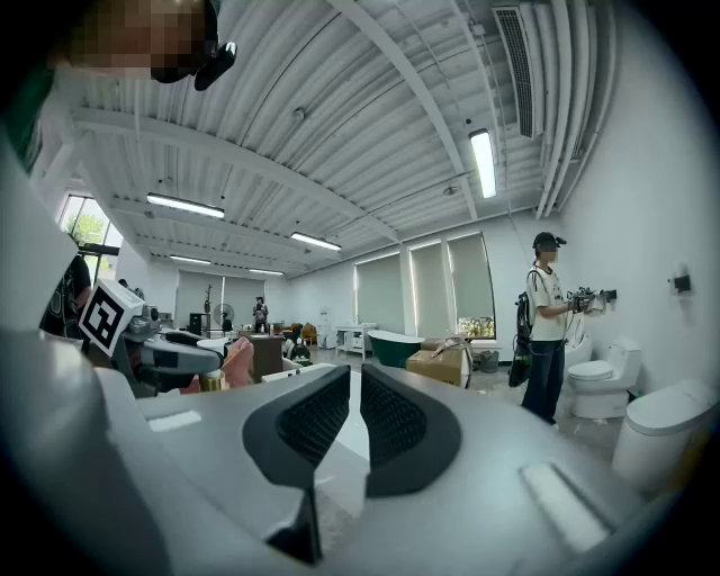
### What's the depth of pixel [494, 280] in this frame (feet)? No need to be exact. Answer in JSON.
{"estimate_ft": 8}

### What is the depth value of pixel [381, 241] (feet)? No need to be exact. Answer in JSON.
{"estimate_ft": 13}

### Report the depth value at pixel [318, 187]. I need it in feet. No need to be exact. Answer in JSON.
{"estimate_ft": 7}

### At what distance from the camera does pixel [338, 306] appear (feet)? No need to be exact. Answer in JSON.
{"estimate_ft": 16}

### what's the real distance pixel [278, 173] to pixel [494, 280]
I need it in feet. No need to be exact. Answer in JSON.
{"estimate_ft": 12}

